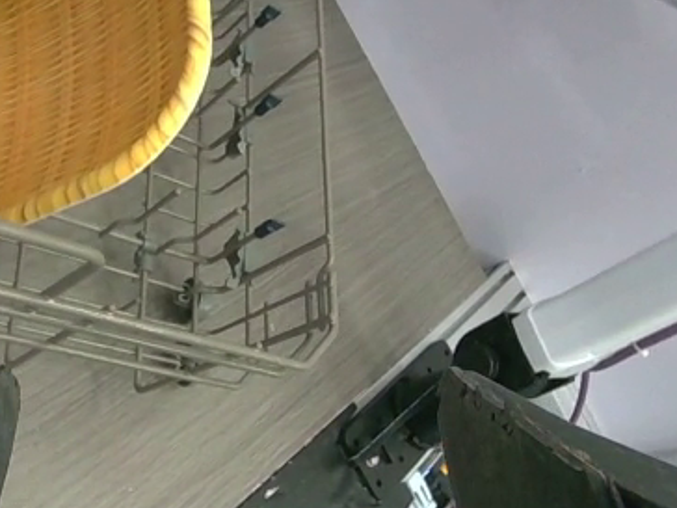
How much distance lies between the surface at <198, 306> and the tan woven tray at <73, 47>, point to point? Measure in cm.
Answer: 21.4 centimeters
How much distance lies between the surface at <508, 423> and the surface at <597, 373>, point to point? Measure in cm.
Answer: 86.1 centimeters
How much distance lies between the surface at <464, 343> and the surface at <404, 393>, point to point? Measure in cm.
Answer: 8.0 centimeters
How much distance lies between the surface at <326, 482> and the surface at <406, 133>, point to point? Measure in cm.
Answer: 44.9 centimeters
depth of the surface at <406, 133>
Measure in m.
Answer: 0.885 meters
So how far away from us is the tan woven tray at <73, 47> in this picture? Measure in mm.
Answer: 395 millimeters
